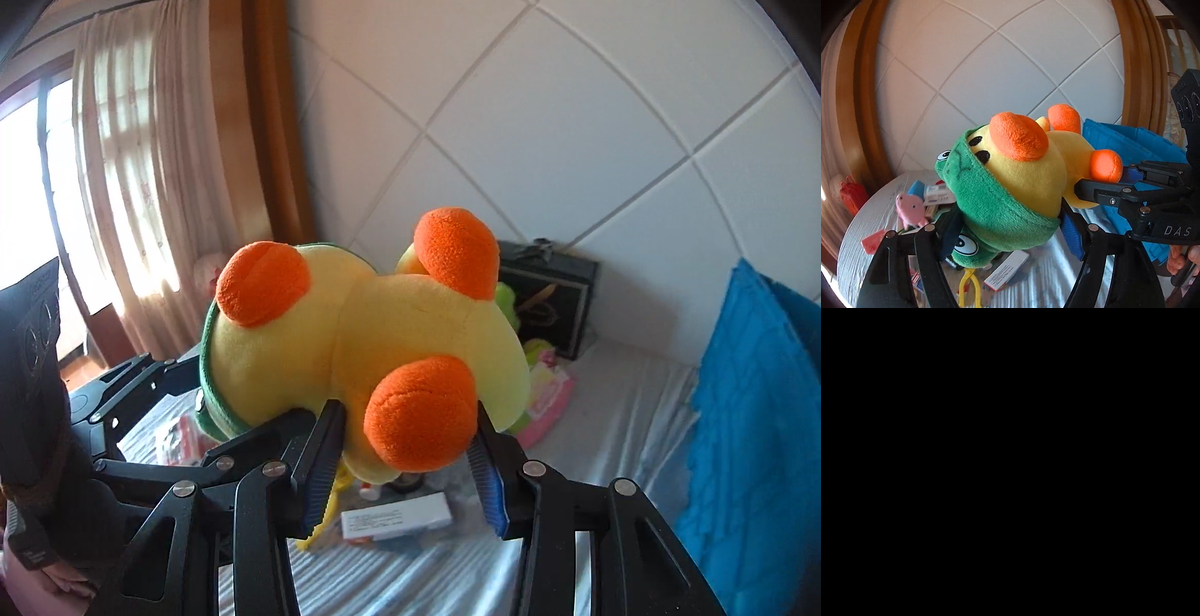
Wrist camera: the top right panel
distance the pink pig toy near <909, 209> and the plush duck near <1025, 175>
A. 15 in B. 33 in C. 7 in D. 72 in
A
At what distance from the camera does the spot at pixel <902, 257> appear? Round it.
2 in
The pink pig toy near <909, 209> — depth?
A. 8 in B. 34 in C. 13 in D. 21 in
C
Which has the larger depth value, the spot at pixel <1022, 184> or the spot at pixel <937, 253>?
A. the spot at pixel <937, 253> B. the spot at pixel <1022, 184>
B
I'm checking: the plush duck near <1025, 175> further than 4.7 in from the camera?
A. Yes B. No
B
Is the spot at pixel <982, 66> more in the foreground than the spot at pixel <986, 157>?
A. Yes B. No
B
